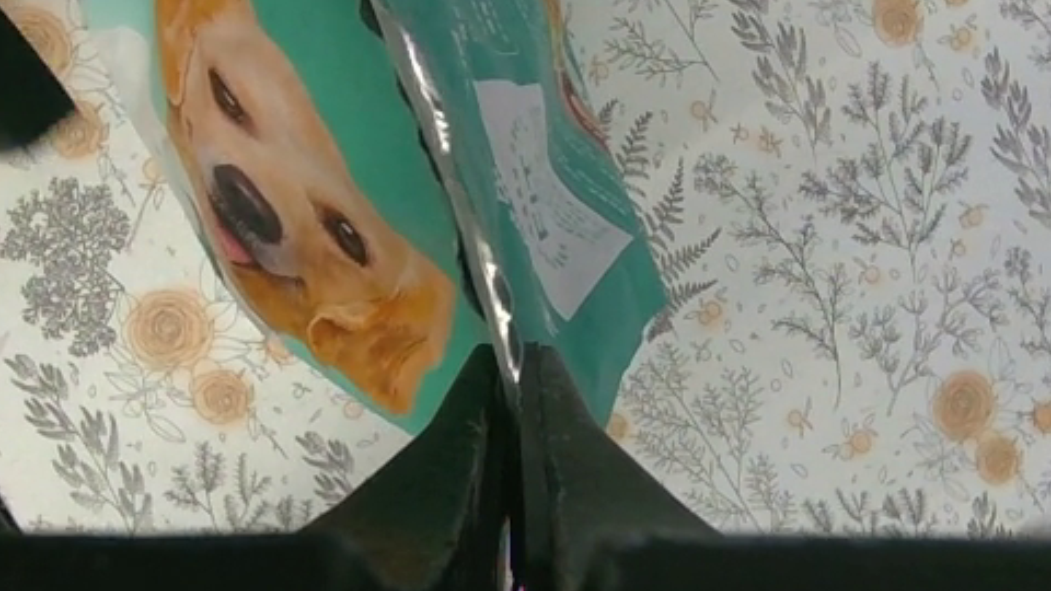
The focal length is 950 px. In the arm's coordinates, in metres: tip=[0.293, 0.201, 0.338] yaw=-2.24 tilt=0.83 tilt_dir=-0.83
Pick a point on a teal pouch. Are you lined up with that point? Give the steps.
Teal pouch: at (366, 123)
Going straight down, the gripper lands at: (411, 242)
Error right in the picture ≈ -0.023 m
Error up in the picture ≈ 0.038 m
Picture right, in the arm's axes = (cos(yaw), sin(yaw)) = (cos(-2.24), sin(-2.24)) = (-0.620, -0.784)
Picture up, in the arm's axes = (-sin(yaw), cos(yaw)) = (0.784, -0.620)
Move = error right * picture right + error up * picture up = -0.023 * (-0.620, -0.784) + 0.038 * (0.784, -0.620) = (0.044, -0.006) m
Target = tip + move = (0.293, 0.201) + (0.044, -0.006) = (0.337, 0.195) m
Length of the move = sqrt(0.044^2 + (-0.006)^2) = 0.044 m
Lined up (within 0.02 m)? 0.044 >= 0.02, so no
